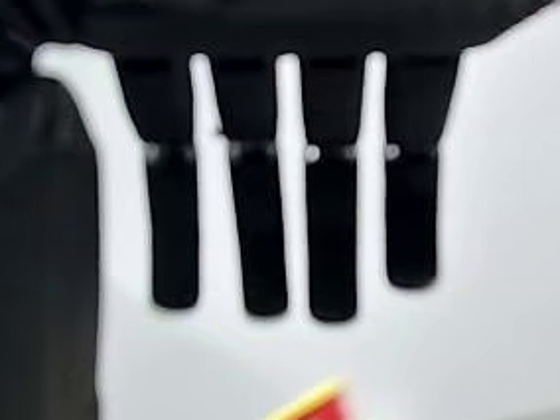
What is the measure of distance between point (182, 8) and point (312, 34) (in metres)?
0.016

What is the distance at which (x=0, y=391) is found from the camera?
2.72 inches

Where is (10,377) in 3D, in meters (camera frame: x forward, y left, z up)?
(0.070, 0.031, -0.019)

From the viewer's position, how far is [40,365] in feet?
0.240

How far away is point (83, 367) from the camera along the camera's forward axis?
0.080 meters

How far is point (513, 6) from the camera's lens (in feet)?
0.211

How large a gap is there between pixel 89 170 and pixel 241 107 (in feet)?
0.181

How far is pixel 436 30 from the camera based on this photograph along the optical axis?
0.071 meters

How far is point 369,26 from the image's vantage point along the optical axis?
70 millimetres

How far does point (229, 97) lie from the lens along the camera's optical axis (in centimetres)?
12.2

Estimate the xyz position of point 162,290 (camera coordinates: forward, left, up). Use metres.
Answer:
(0.166, 0.033, -0.022)

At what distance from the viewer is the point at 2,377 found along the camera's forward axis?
0.226 feet

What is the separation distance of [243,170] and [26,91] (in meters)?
0.077

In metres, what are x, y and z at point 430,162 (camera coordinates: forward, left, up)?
(0.115, -0.030, 0.009)

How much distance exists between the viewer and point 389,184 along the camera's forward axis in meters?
0.121
